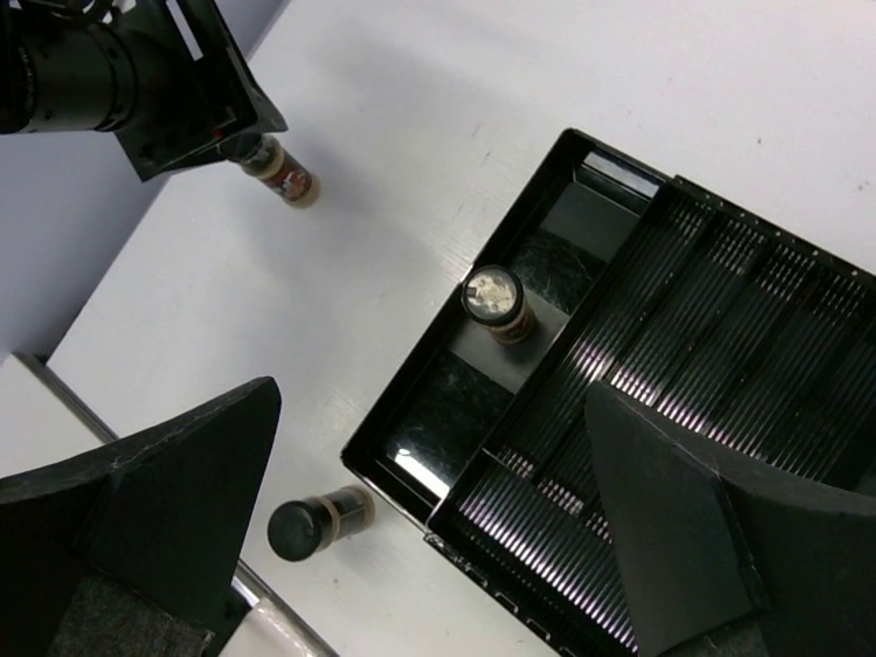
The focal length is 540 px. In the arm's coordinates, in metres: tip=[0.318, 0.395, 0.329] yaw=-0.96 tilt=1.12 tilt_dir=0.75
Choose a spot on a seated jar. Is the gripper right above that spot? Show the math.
Seated jar: at (496, 305)
Spot straight below the gripper: (545, 429)
Error right in the image ≈ -0.019 m
Error up in the image ≈ 0.077 m
Image right, in the arm's axes = (cos(yaw), sin(yaw)) = (cos(-0.96), sin(-0.96)) = (0.574, -0.819)
Image up, in the arm's axes = (-sin(yaw), cos(yaw)) = (0.819, 0.574)
Move = error right * image right + error up * image up = -0.019 * (0.574, -0.819) + 0.077 * (0.819, 0.574) = (0.052, 0.060) m
New position = tip + move = (0.318, 0.395) + (0.052, 0.060) = (0.370, 0.455) m
Length of the move = sqrt(0.052^2 + 0.060^2) = 0.079 m
Lined up (within 0.02 m)? 0.079 >= 0.02, so no
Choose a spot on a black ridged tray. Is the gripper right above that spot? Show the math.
Black ridged tray: at (712, 356)
Spot straight below the gripper: (545, 429)
Error right in the image ≈ 0.128 m
Error up in the image ≈ 0.053 m
Image right, in the arm's axes = (cos(yaw), sin(yaw)) = (cos(-0.96), sin(-0.96)) = (0.574, -0.819)
Image up, in the arm's axes = (-sin(yaw), cos(yaw)) = (0.819, 0.574)
Move = error right * image right + error up * image up = 0.128 * (0.574, -0.819) + 0.053 * (0.819, 0.574) = (0.117, -0.074) m
New position = tip + move = (0.318, 0.395) + (0.117, -0.074) = (0.435, 0.321) m
Length of the move = sqrt(0.117^2 + (-0.074)^2) = 0.138 m
Lined up (within 0.02 m)? 0.138 >= 0.02, so no
